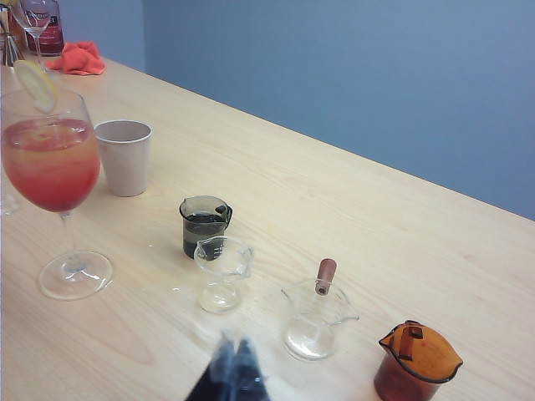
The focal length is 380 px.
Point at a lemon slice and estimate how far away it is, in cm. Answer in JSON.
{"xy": [34, 79], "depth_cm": 32.9}
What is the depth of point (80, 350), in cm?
35.4
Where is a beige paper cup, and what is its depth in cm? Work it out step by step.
Location: (123, 154)
Edges: (123, 119), (123, 195)
Size in pixels = 195 − 119 = 76 px
Real size ≈ 11.1 cm
Distance from the camera = focal length × real size / size in pixels = 380 × 11.1 / 76 = 55.5 cm
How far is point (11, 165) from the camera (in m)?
0.315
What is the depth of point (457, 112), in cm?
131.2
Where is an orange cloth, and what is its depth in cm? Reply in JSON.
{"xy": [80, 58], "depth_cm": 95.4}
